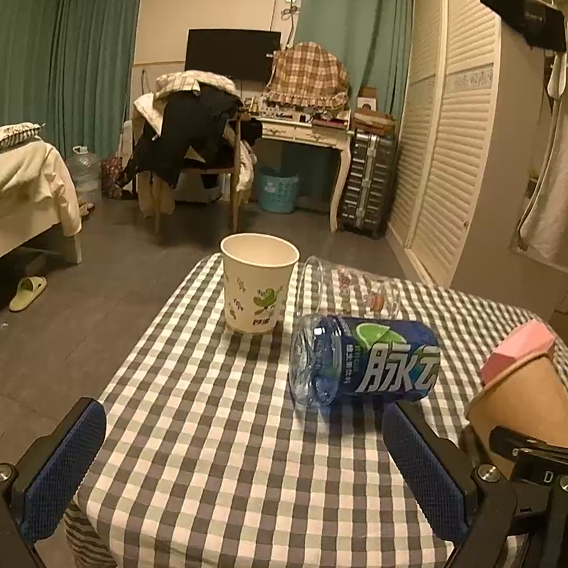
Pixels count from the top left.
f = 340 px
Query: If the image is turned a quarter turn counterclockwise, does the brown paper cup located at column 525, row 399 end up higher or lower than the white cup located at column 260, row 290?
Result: higher
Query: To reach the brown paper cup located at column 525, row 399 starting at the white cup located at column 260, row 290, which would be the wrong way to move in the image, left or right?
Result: left
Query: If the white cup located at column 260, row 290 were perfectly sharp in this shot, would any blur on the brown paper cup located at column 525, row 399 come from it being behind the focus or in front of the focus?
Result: in front of the focus
